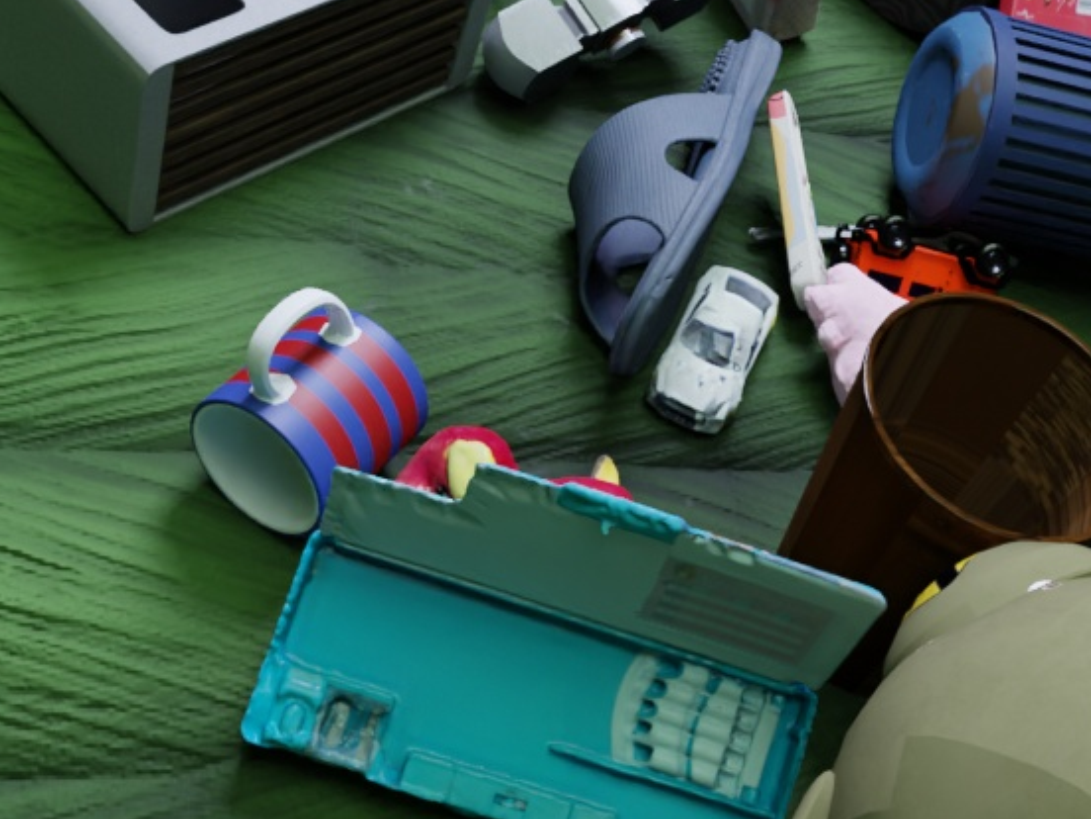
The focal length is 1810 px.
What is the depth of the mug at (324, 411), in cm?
80.3
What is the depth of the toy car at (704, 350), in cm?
95.3
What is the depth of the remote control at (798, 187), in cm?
101.0
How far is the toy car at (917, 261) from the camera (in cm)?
102.1
